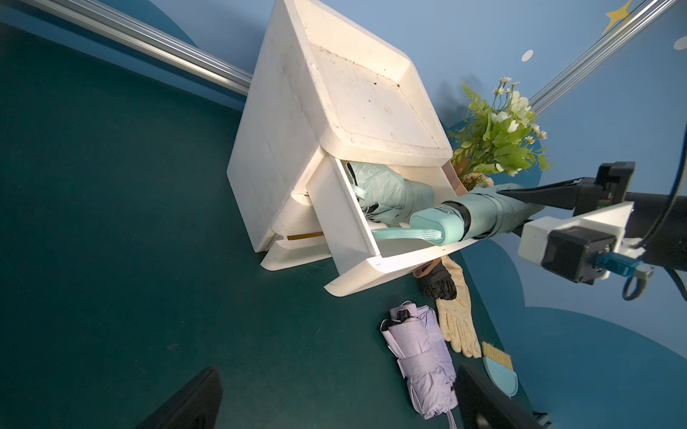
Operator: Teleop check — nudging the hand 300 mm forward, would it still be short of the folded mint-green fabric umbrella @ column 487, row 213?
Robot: nope
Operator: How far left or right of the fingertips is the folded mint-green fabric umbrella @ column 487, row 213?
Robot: Roughly 146 mm to the right.
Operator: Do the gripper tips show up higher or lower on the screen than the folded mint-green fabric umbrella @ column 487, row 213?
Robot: In the image, the gripper tips appear lower than the folded mint-green fabric umbrella @ column 487, row 213.
